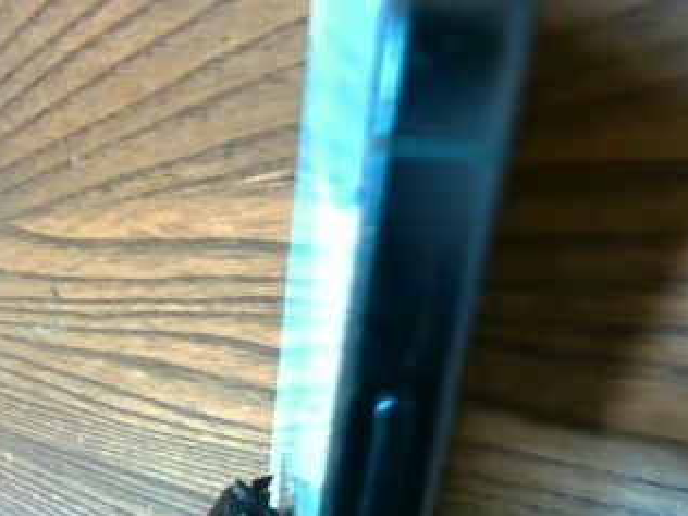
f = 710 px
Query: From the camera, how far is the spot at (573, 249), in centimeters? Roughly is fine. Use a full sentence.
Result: Relative to the camera, the spot at (573, 249) sits at a depth of 10 cm.
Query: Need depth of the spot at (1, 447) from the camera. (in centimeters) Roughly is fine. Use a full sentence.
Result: The depth of the spot at (1, 447) is 26 cm.
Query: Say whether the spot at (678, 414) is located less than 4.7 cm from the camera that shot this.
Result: no
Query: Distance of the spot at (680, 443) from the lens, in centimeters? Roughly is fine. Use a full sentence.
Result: The spot at (680, 443) lies at roughly 9 cm from the camera.
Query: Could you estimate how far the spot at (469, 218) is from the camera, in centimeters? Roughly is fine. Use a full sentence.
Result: Along the camera's viewing axis, the spot at (469, 218) is 6 cm out.
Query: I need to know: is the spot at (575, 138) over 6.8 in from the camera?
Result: no
